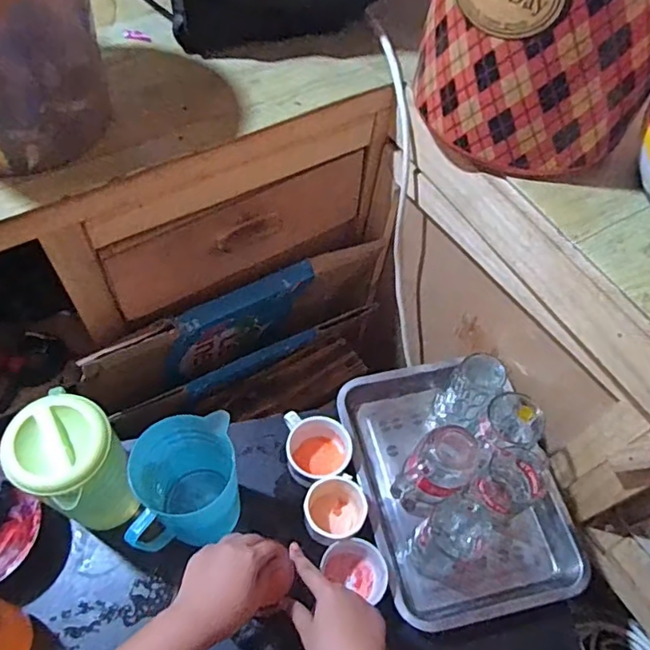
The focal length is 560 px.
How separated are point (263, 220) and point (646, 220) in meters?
0.480

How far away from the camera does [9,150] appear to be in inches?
24.31

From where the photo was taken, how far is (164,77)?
72.4 centimetres

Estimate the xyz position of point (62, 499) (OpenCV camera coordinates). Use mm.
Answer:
(-271, 180, 551)

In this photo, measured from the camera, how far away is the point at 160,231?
2.408ft

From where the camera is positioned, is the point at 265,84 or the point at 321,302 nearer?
the point at 265,84

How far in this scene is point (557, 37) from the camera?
1.814 ft

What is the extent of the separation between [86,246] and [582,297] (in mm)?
585

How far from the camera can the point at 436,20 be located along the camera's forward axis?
64.3 centimetres

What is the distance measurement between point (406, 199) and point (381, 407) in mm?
314

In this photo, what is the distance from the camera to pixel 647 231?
64.9cm

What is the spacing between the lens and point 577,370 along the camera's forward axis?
713 millimetres

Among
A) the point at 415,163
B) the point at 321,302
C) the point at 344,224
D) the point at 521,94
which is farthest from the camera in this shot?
the point at 321,302

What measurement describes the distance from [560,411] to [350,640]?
0.447 m

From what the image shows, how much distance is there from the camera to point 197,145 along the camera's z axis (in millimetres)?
693

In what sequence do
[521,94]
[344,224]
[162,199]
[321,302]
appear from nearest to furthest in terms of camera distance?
1. [521,94]
2. [162,199]
3. [344,224]
4. [321,302]

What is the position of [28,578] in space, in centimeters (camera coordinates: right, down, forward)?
(-47.5, 40.7, 84.4)

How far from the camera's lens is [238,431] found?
77.9 centimetres

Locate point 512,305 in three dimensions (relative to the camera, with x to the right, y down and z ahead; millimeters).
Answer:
(256, -24, 773)

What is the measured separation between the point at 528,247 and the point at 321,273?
0.354m

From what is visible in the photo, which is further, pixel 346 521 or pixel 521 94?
pixel 346 521

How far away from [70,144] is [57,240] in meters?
0.108

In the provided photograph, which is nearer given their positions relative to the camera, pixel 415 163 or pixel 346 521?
pixel 346 521
